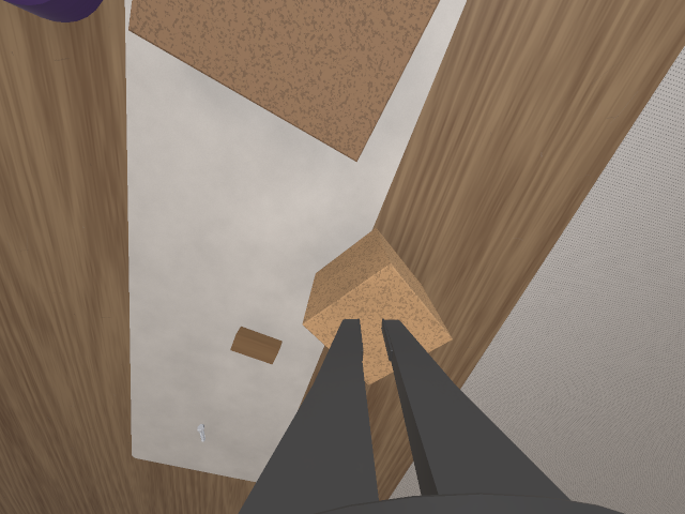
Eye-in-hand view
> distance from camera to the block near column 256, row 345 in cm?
24.6 cm
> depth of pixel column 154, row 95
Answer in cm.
17.1 cm
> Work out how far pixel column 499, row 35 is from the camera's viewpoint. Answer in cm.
15.7 cm
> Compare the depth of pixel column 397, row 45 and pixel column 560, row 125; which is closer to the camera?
pixel column 397, row 45
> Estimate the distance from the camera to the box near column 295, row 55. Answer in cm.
12.6 cm
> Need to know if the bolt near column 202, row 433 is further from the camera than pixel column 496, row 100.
yes
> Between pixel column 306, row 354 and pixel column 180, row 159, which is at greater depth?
pixel column 306, row 354
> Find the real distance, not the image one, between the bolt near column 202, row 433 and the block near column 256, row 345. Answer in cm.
18.7 cm
